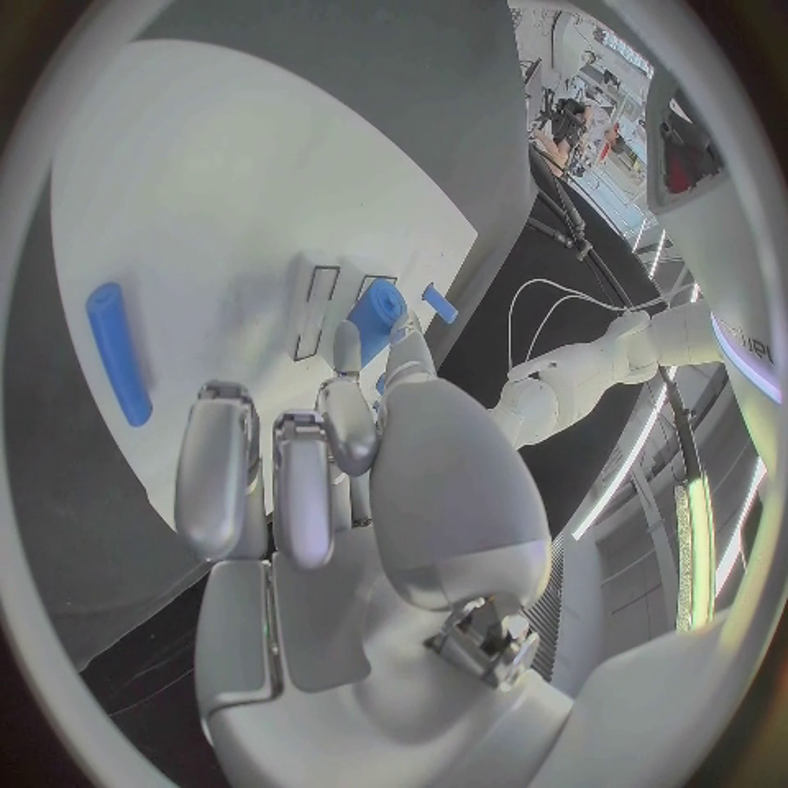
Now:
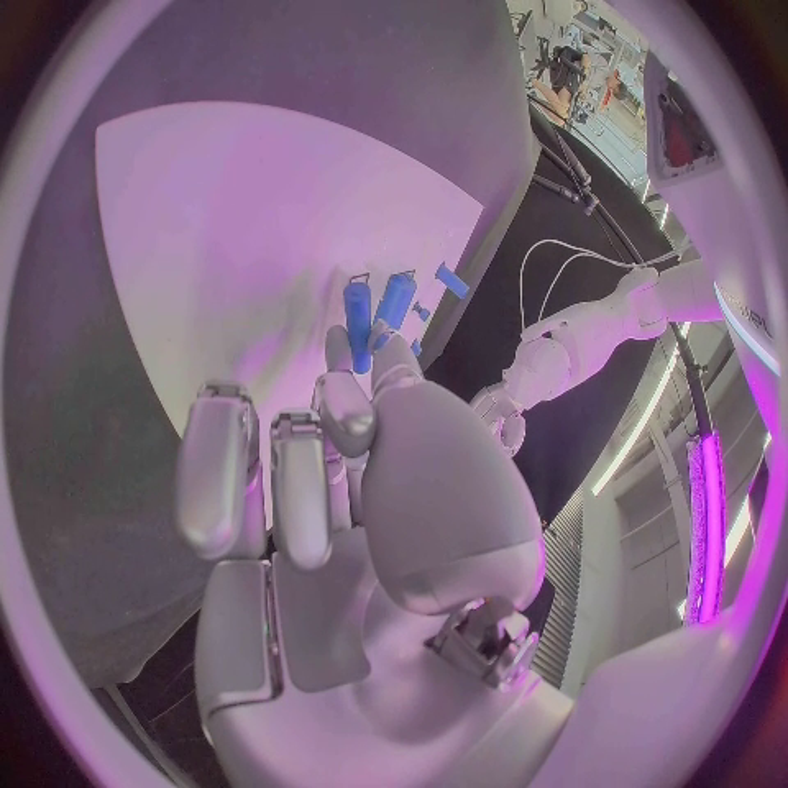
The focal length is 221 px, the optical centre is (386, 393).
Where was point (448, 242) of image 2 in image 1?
[440, 263]
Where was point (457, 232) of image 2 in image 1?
[449, 254]
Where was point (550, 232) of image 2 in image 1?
[542, 274]
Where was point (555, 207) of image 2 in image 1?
[548, 251]
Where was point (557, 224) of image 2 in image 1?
[549, 268]
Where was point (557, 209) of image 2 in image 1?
[549, 253]
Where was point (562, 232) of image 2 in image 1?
[554, 275]
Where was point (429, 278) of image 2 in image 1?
[416, 297]
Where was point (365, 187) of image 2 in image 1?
[349, 170]
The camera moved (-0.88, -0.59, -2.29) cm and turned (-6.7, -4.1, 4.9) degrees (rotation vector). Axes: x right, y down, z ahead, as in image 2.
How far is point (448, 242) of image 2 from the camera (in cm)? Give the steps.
In image 1: (440, 263)
Lens distortion: too large to triangulate
Depth ≈ 23.7 cm
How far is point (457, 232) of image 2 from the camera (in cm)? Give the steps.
In image 1: (449, 254)
Lens distortion: too large to triangulate
Depth ≈ 23.8 cm
